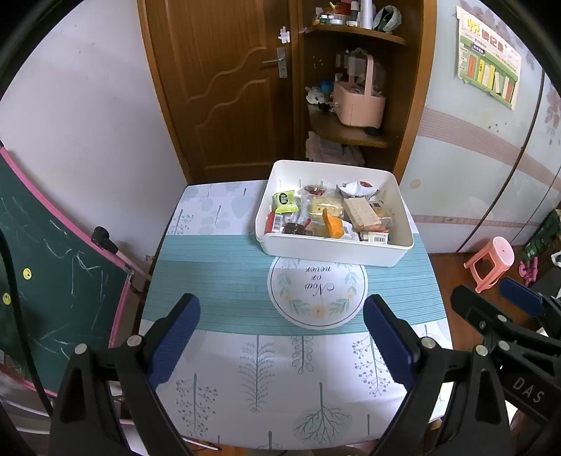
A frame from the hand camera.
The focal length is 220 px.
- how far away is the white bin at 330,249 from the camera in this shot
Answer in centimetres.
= 40
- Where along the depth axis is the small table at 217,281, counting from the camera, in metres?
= 0.43
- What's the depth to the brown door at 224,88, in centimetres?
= 101
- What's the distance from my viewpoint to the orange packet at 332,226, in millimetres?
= 355
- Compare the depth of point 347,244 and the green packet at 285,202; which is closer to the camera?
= point 347,244
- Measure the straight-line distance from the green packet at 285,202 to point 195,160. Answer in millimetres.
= 1242
